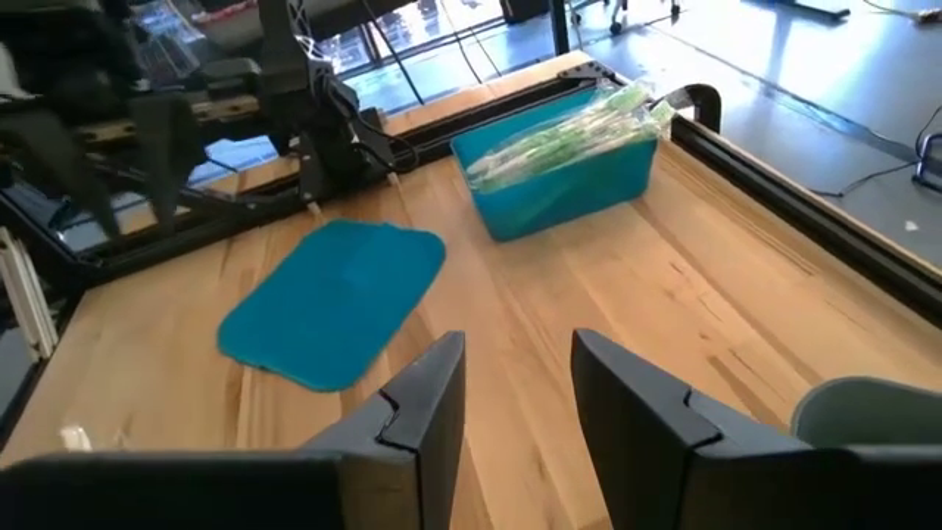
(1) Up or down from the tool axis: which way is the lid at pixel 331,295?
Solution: down
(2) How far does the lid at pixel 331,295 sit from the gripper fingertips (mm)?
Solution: approx 400 millimeters
